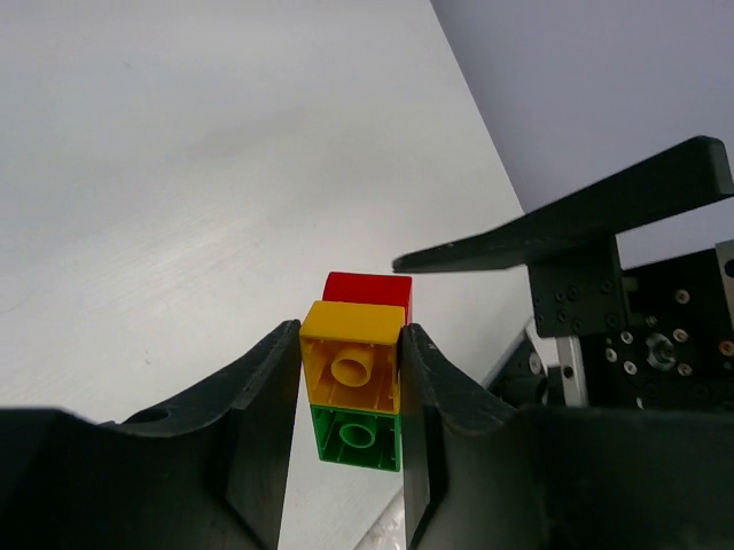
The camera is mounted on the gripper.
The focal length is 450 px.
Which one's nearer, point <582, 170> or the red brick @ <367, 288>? The red brick @ <367, 288>
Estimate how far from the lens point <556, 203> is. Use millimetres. Approx. 173 mm
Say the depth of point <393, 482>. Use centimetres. Approx. 47.2 cm
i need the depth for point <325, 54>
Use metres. Approx. 0.510 m
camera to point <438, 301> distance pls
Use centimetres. Approx. 56.2 cm
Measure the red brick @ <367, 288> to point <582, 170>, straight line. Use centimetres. Approx. 65.2 cm
